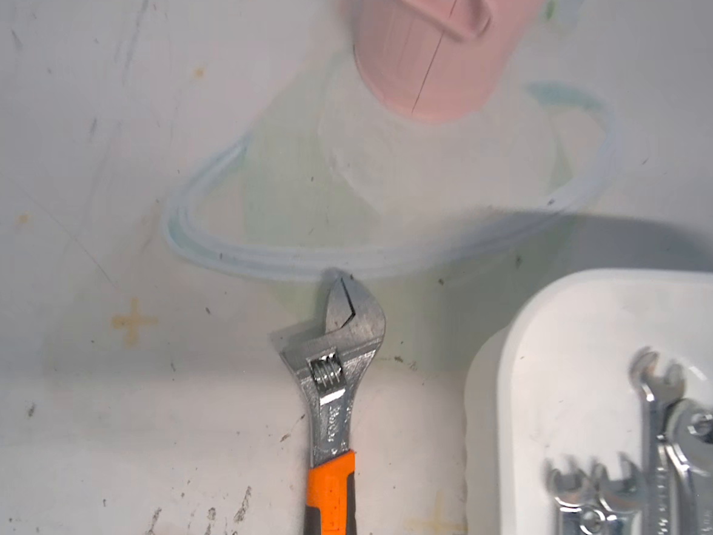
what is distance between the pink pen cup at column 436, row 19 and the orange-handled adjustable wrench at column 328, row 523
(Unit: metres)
I'd say 0.22 metres.
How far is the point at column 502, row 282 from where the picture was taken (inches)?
9 inches, roughly.
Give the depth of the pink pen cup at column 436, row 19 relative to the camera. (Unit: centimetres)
Depth: 19 centimetres.
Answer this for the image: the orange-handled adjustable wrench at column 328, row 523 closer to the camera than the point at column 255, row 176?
Yes.
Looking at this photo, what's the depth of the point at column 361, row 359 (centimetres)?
Looks like 20 centimetres.
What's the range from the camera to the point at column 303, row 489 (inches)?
About 8 inches from the camera.
